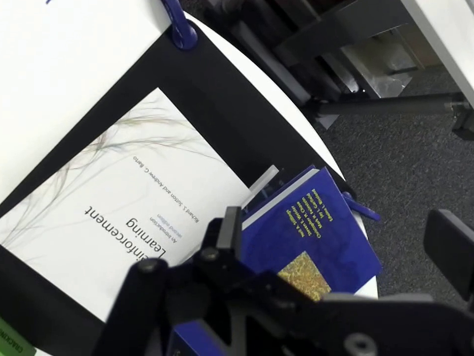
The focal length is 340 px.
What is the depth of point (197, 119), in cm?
44.2
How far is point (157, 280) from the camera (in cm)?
9.9
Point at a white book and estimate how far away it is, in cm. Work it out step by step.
Position in the image: (125, 208)
Edge pixels: (46, 278), (207, 143)
Span in pixels = sqrt((207 - 46)^2 + (278 - 143)^2) = 210 px
Physical span: about 23.6 cm
Depth = focal length * physical span / span in pixels = 340 * 23.6 / 210 = 38.2 cm
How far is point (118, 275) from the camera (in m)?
0.40
